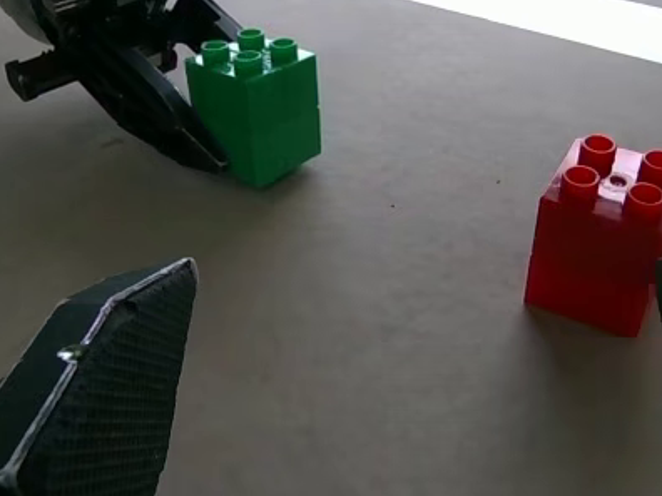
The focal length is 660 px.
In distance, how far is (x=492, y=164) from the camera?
0.23 metres

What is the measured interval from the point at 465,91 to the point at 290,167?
0.09 m

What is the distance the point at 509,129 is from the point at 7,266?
18.0 cm

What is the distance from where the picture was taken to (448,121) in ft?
0.84

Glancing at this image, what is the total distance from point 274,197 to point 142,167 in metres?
0.06

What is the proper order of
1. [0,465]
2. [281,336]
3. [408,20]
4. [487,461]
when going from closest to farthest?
1. [0,465]
2. [487,461]
3. [281,336]
4. [408,20]

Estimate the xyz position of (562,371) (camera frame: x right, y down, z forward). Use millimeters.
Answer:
(59, 31, 167)

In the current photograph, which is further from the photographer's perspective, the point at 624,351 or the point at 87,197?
the point at 87,197

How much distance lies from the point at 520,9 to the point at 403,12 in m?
0.06

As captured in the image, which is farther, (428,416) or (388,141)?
(388,141)

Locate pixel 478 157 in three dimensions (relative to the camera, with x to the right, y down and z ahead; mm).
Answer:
(54, -33, 237)

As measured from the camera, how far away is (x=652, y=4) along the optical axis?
0.33 m

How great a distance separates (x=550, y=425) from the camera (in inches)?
6.14

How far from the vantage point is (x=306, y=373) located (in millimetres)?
173

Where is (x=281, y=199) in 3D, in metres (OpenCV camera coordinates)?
(-0.017, -0.017, 0.229)

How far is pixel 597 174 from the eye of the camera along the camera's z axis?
16.3cm

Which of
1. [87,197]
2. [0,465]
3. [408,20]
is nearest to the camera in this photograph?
[0,465]

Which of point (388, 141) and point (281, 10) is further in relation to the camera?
point (281, 10)

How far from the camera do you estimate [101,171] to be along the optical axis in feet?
0.82

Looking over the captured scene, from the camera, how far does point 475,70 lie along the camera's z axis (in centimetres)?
28.6

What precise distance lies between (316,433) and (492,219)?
0.09 meters

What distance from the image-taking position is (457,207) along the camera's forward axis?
0.715 ft

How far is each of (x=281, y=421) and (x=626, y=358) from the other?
8.9 centimetres
